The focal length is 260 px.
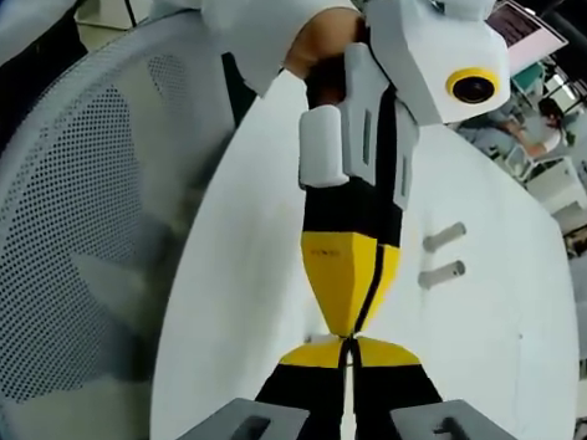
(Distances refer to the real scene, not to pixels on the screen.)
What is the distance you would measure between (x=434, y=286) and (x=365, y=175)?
0.953 feet

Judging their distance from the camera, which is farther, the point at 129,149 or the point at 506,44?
the point at 506,44

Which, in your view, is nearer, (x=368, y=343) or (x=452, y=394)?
(x=368, y=343)

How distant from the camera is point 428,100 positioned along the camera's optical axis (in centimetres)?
11.6

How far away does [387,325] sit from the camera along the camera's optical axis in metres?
0.269

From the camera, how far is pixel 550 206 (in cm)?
205.9

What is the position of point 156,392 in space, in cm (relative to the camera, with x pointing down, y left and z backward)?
(14.7, 13.0, -17.2)

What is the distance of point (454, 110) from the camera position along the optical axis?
11.6 centimetres

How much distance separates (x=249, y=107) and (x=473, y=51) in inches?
12.37

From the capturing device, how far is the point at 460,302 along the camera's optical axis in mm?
318

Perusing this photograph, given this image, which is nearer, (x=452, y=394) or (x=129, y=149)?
(x=129, y=149)

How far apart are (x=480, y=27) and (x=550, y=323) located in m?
0.748

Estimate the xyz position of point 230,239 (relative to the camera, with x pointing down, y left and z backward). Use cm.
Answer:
(1.9, 6.3, -25.8)

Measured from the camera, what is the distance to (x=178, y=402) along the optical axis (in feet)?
0.573

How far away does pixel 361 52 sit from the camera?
0.311 feet

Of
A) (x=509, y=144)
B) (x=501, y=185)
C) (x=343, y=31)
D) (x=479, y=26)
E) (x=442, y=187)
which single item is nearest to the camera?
(x=479, y=26)

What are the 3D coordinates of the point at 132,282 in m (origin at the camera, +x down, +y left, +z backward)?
(0.058, 0.160, -0.216)

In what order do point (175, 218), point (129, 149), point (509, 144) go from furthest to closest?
point (509, 144) > point (175, 218) > point (129, 149)

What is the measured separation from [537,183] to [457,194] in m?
3.279

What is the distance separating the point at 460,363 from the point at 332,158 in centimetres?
35.8

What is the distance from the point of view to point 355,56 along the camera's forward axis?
0.311 ft

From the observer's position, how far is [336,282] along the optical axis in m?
0.100

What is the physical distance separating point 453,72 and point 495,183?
23.99 inches
